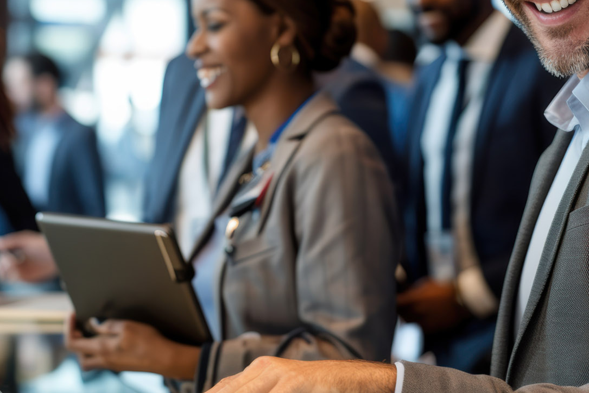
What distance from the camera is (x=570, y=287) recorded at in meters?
1.10

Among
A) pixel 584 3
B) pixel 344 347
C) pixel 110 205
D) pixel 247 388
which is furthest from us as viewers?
pixel 110 205

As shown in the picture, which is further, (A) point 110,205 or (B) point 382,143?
(A) point 110,205

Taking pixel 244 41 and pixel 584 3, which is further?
pixel 244 41

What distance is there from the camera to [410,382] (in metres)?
0.95

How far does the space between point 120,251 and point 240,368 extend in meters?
0.27

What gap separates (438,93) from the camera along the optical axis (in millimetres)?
3099

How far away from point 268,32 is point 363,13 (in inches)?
98.7

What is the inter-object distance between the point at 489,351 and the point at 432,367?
5.41 ft

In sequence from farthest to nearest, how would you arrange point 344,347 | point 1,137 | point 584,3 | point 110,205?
point 110,205 → point 1,137 → point 344,347 → point 584,3

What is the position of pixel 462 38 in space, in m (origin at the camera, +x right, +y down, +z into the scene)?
(0.53, -0.50, 3.02)

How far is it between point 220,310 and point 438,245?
1.19 meters

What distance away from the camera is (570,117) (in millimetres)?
1349

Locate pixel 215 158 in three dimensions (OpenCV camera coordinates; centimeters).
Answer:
(-19, -10, 244)

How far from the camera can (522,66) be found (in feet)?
8.66

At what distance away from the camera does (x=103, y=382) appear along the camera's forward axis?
1.80 metres

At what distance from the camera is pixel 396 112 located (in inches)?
163

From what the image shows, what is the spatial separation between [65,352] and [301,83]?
0.73 meters

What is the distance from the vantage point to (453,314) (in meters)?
2.53

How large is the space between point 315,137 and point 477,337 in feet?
3.62

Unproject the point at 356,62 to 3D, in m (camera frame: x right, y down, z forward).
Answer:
(0.18, -0.39, 2.85)

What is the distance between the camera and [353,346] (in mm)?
1619
